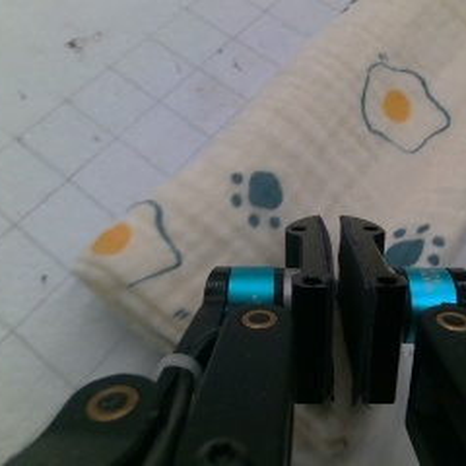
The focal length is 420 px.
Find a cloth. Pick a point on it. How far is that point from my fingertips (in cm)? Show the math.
Where the fingertips would meet: at (325, 260), depth ≈ 11.4 cm
Cloth: at (375, 136), depth ≈ 12.8 cm
Forward = object depth - fingertip depth = 12.8 - 11.4 = 1.4 cm
Right of the fingertips ≈ 1.6 cm
Down from the fingertips ≈ -3.7 cm
Distance = √(forward² + right² + down²) = √(1.4² + 1.6² + (-3.7)²) = 4.3 cm
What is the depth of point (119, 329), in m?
0.112
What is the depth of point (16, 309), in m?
0.112
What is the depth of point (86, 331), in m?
0.111
